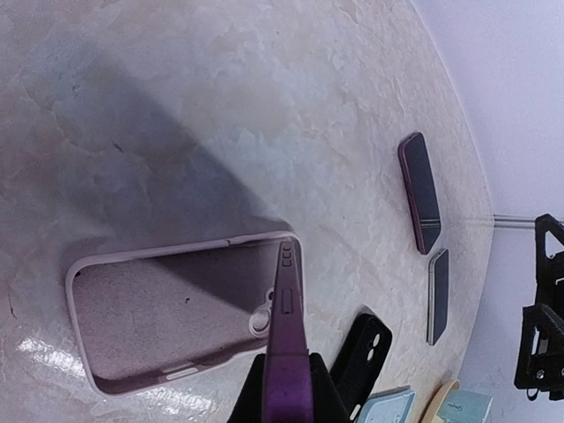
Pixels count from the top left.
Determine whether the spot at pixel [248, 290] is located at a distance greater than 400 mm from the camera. No
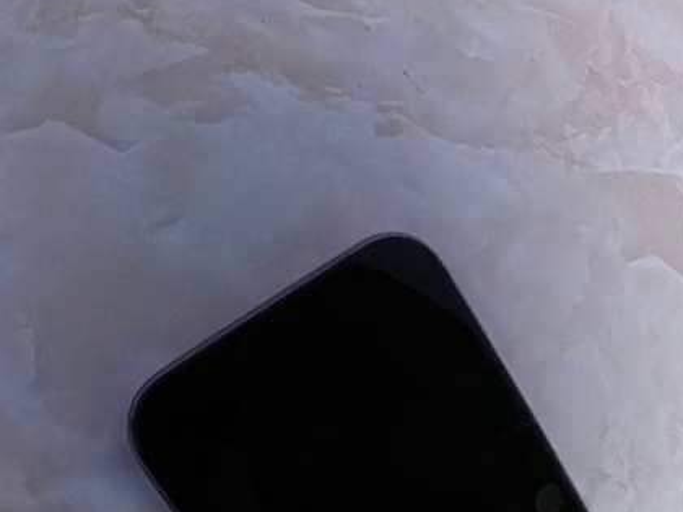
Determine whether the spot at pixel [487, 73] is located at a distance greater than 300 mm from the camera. No
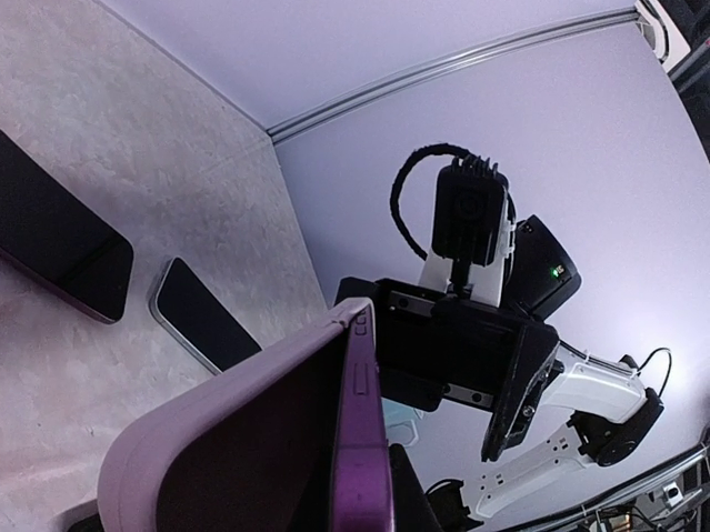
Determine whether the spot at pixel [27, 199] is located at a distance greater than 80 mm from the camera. Yes
